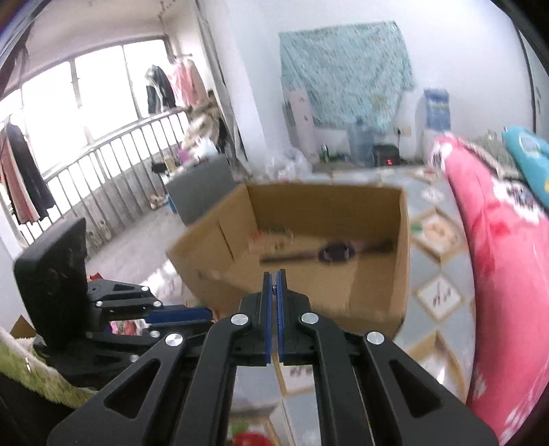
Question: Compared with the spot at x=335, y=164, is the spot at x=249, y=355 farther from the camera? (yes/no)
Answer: No

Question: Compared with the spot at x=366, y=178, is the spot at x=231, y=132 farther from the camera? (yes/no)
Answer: Yes

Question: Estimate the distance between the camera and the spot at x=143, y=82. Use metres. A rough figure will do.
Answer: About 1.9 m

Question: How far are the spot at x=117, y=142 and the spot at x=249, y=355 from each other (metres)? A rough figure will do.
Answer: About 2.7 m

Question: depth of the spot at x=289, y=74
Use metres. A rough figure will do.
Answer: About 1.8 m

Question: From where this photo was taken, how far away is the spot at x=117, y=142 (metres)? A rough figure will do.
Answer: About 1.8 m

